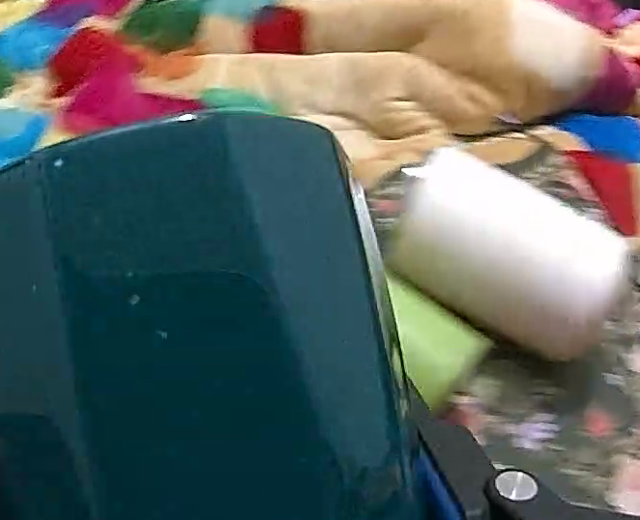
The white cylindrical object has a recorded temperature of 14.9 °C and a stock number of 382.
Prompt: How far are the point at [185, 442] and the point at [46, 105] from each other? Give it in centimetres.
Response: roughly 63.3 cm

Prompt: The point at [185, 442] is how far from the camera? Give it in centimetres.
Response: roughly 7.0 cm

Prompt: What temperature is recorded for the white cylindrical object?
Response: Its recorded temperature is 14.9 °C.

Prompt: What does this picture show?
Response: A glossy dark teal object fills the foreground, with a white cylinder and a flat light green item beside it on floral fabric, and a rumpled multicoloured cloth behind.

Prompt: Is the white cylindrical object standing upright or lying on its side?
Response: The white cylindrical object is lying on its side.

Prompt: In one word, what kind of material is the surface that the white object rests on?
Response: Fabric

